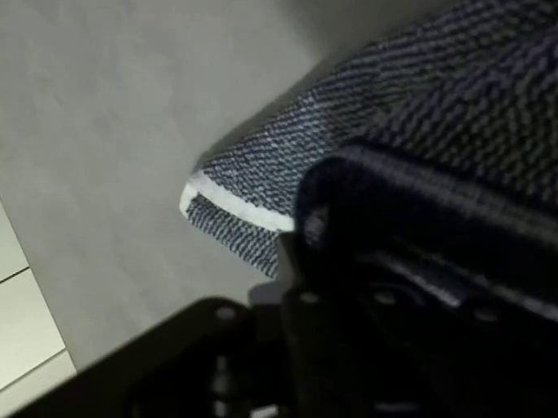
Does point column 26, row 242 or point column 241, row 242 sit farther from the camera?
point column 26, row 242
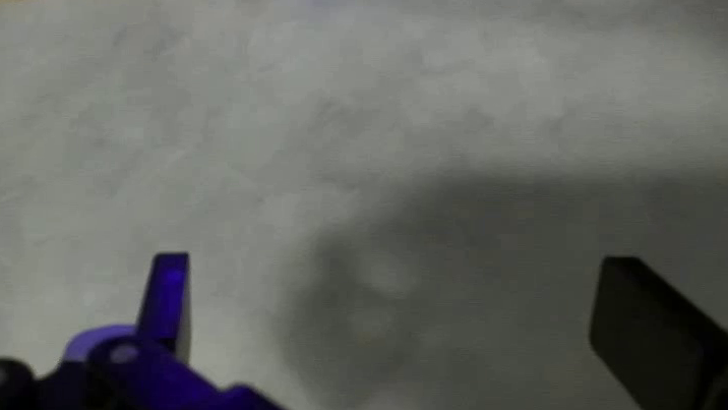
Does point column 274, row 306 or point column 413, row 28 sit farther from the camera?
point column 413, row 28
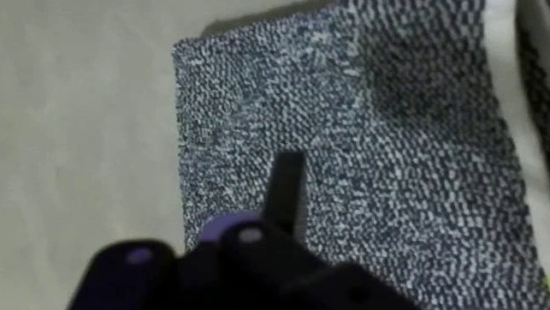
Does point column 144, row 286 or point column 345, row 6 sit farther from the camera?
point column 345, row 6
